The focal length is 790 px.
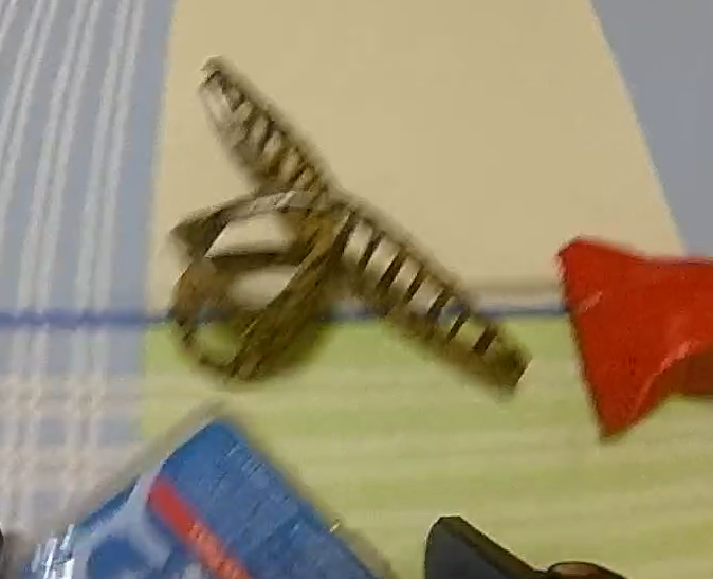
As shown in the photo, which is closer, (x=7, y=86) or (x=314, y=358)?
(x=314, y=358)

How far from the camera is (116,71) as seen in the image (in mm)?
223

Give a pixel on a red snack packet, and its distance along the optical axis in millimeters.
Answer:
(693, 331), 178 millimeters

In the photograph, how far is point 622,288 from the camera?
19.2 centimetres

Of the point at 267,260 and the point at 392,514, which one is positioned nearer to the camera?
the point at 392,514

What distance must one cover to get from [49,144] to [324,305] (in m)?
0.09

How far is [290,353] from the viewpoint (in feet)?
0.61

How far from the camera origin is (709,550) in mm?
172

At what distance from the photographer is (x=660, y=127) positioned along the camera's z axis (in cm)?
23.9

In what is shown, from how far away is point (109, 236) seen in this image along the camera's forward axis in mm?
194

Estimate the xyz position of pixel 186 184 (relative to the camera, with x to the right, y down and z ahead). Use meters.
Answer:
(-0.045, -0.028, 0.205)

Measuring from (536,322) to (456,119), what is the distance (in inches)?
2.65

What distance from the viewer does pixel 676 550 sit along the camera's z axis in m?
0.17

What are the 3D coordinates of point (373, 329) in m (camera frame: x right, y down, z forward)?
(0.004, 0.010, 0.191)

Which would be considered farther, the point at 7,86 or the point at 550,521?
the point at 7,86

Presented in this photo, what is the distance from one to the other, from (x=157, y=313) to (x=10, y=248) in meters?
0.04

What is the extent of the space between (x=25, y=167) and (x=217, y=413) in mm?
90

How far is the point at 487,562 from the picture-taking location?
118mm
